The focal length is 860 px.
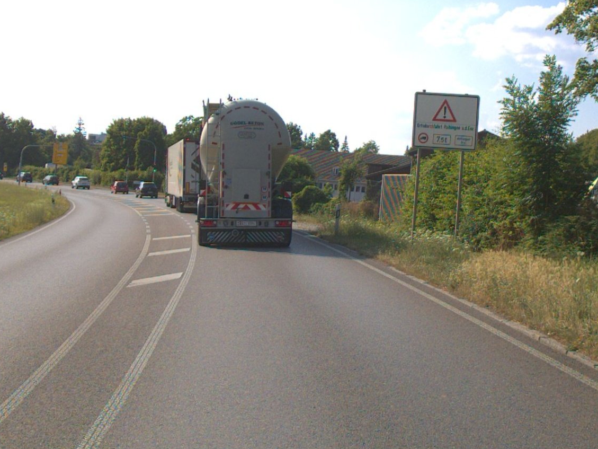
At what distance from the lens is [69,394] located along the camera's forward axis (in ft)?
21.2

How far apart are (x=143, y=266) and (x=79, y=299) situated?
4.93 metres

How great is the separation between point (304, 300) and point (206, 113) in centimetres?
1176

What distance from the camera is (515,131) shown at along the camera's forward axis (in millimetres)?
19731

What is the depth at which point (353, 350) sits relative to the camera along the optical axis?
835 cm

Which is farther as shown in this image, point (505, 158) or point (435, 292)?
point (505, 158)

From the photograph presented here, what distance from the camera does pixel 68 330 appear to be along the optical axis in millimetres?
9384

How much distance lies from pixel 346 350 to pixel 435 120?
12.4 metres

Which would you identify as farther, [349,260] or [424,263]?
[349,260]

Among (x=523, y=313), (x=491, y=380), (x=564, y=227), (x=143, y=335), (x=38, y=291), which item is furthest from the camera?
(x=564, y=227)

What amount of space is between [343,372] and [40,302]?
563 centimetres

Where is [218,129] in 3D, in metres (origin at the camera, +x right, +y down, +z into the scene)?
(-2.13, -2.38, 22.56)

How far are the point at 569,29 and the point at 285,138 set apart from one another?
9777 millimetres

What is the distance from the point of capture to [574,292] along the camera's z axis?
401 inches

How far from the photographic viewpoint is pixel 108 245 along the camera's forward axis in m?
23.0

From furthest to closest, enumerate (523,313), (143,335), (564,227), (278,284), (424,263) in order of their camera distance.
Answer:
(564,227)
(424,263)
(278,284)
(523,313)
(143,335)

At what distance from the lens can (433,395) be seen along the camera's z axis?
261 inches

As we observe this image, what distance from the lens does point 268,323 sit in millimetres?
9962

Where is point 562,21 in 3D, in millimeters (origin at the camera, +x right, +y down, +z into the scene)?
(8430, -6152, 27035)

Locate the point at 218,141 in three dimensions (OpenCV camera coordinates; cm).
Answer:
(-211, -207, 2238)

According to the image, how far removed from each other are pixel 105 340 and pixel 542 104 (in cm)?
1420

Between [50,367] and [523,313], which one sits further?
[523,313]

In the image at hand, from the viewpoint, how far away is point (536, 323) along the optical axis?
9.67 meters
